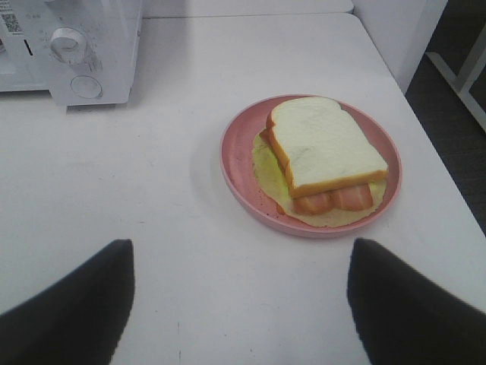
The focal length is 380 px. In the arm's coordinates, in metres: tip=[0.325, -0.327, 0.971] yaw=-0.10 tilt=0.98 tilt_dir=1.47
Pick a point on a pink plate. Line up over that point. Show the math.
Pink plate: pixel (234, 163)
Going straight down, the gripper lands: below the picture
Error right in the picture ~ -0.001 m
Error up in the picture ~ 0.222 m
Picture right, in the arm's axes = (cos(yaw), sin(yaw)) = (cos(-0.10), sin(-0.10)) = (0.995, -0.100)
Picture up, in the arm's axes = (-sin(yaw), cos(yaw)) = (0.100, 0.995)
Move = error right * picture right + error up * picture up = -0.001 * (0.995, -0.100) + 0.222 * (0.100, 0.995) = (0.021, 0.221) m
Goal = tip + move = (0.325, -0.327) + (0.021, 0.221) = (0.346, -0.106) m
Distance to move = sqrt(0.021**2 + 0.221**2) = 0.222 m
Lined up to begin with (within 0.02 m)? 0.222 >= 0.02, so no
